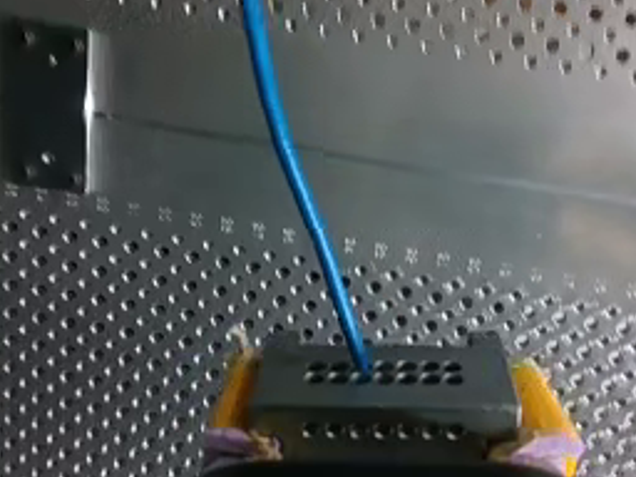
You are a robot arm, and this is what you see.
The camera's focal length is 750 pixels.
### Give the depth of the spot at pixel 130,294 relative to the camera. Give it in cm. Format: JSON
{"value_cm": 50.5}

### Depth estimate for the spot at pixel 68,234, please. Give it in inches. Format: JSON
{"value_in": 19.8}

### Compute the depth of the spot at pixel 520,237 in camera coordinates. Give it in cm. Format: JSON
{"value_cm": 45.4}

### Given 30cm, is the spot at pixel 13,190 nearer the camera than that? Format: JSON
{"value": false}

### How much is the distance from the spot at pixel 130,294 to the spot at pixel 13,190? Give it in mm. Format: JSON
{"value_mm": 98}

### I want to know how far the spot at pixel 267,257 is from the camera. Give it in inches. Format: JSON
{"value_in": 19.1}

